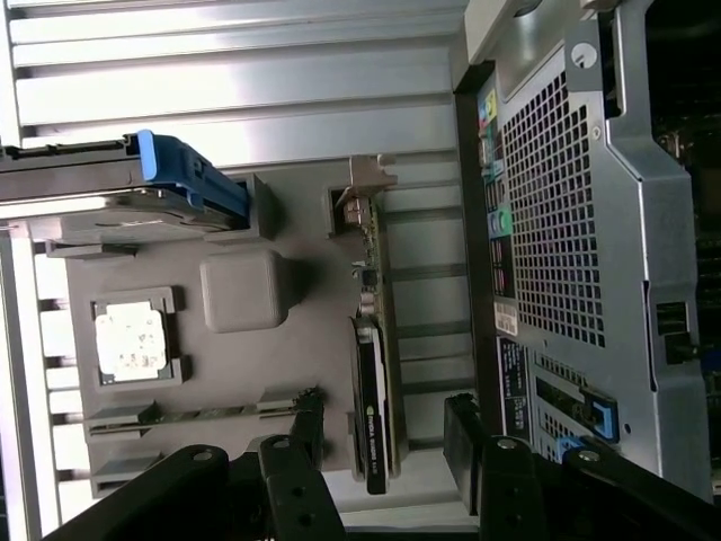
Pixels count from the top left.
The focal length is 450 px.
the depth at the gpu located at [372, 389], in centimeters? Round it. 23 cm.
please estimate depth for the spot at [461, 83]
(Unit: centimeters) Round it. 28 cm.
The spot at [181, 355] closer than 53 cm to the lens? Yes.
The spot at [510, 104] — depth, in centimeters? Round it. 24 cm.
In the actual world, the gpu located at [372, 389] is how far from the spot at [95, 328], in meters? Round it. 0.20 m.
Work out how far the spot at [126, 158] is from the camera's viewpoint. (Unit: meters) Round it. 0.15 m.
